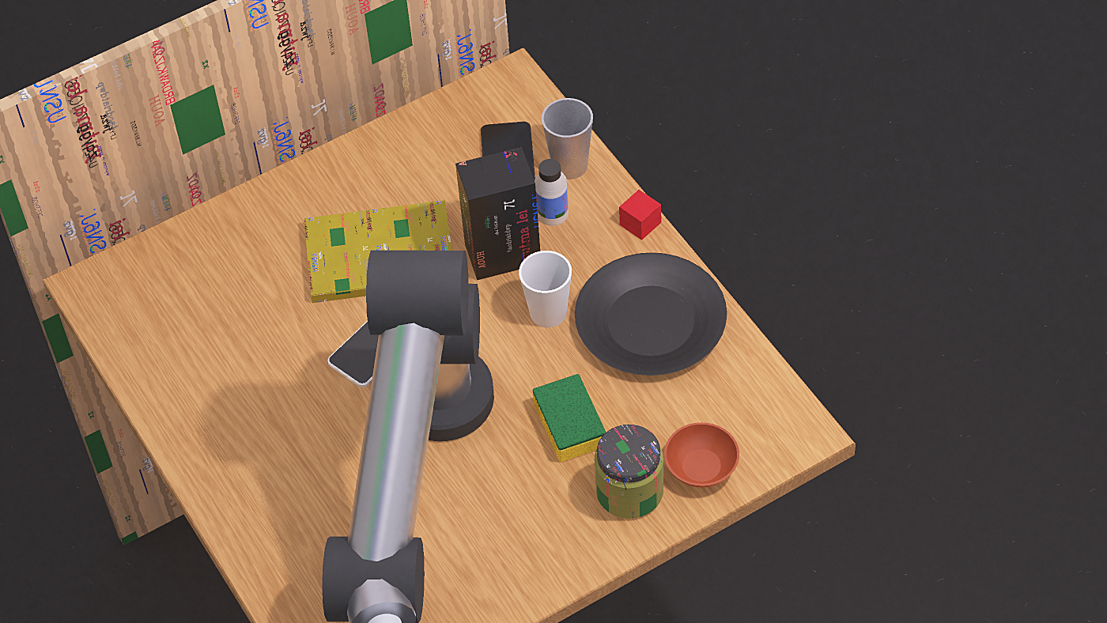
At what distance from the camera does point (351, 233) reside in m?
3.27

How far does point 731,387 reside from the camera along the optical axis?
3117 mm

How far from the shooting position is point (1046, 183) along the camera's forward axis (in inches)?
169.69

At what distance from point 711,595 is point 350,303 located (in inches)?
36.81

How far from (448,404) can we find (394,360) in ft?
0.91

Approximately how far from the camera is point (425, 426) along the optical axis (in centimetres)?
283.0

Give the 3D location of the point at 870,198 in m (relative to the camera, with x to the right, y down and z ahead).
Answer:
(0.569, -0.202, 4.306)

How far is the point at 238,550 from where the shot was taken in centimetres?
300.3

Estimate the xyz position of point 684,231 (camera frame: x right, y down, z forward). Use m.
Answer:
(0.234, -0.143, 4.280)

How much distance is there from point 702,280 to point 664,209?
3.670 ft

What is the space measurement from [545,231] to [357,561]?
0.65 m

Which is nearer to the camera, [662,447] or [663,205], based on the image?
[662,447]

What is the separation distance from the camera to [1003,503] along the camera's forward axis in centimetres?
392.0

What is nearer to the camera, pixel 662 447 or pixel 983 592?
pixel 662 447

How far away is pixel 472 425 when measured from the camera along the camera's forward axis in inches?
121.16

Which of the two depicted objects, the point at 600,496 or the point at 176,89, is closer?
the point at 600,496

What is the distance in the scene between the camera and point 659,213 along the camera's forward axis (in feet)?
10.71

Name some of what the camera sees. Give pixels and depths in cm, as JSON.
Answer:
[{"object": "cup", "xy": [568, 134], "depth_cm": 333.5}, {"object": "book", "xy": [362, 233], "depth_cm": 327.2}]
